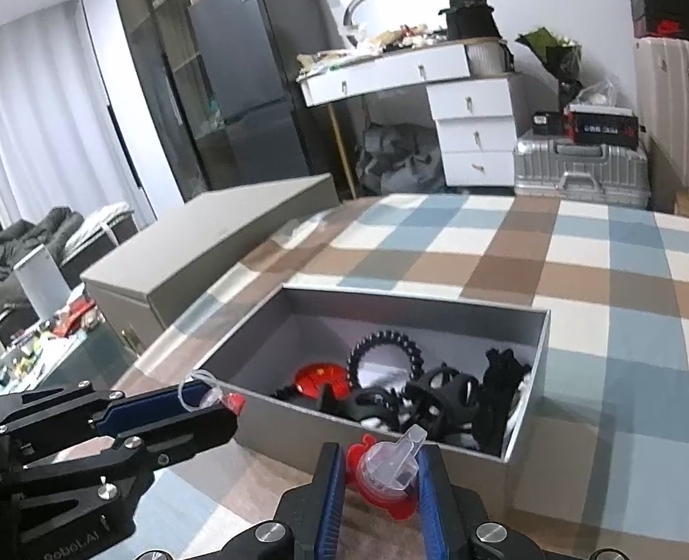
Which is the more faraway one, the grey box lid at pixel 203,254 or the spot at pixel 589,288?
the grey box lid at pixel 203,254

How distant is the grey open box at pixel 518,438 from the grey box lid at pixel 203,254?
44.0cm

is the spot at pixel 299,172 behind the grey open box at pixel 518,438 depth-wise
yes

Can you tell how far the spot at pixel 346,508 is from the camera?
18.4cm

i need the depth for the spot at pixel 163,490
22.3cm

Give me the range from the camera to the spot at pixel 206,45.
183.1cm

How far is the spot at pixel 165,184 beyond the spot at pixel 143,237 as seen from the camera?
208.7cm

Please give distance of the spot at pixel 346,508 from the spot at pixel 299,172.
199.5cm

